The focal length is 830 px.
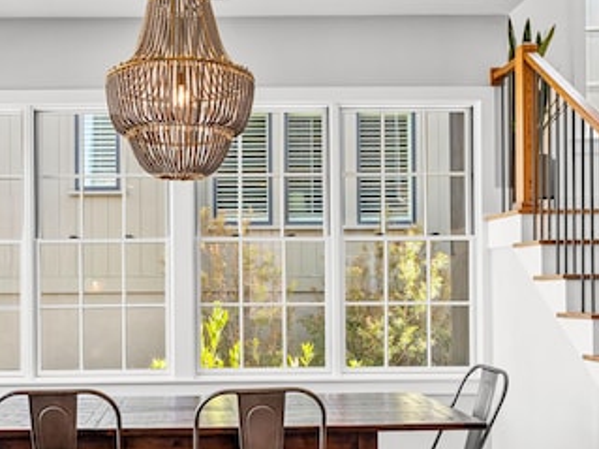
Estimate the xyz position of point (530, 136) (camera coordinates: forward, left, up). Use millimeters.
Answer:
(4862, -1264, 478)

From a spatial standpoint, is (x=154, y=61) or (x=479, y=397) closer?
(x=154, y=61)

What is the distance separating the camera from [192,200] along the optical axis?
17.2 ft

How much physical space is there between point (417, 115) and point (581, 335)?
2.02 m

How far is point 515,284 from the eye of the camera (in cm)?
504

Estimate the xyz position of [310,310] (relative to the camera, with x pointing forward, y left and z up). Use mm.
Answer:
(5384, -69, -561)

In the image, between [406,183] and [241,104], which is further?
[406,183]

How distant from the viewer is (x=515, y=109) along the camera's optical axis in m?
5.02

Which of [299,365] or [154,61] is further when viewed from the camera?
[299,365]

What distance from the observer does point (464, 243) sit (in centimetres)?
556

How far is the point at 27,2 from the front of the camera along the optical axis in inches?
194

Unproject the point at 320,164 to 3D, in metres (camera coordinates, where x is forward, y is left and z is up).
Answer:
(5.48, -0.12, 0.38)

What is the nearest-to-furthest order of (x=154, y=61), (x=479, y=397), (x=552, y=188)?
(x=154, y=61) < (x=479, y=397) < (x=552, y=188)

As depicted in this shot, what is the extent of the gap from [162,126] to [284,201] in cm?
229

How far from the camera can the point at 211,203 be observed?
211 inches

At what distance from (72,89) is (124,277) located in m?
1.23

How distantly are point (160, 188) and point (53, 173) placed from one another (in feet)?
2.28

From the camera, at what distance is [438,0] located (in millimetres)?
5282

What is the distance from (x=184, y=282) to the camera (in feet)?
17.1

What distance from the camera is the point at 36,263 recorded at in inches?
202

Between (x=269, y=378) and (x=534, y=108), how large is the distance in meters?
2.20

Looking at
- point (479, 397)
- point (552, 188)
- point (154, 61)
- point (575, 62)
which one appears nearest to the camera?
point (154, 61)

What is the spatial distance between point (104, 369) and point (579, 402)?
2795 mm
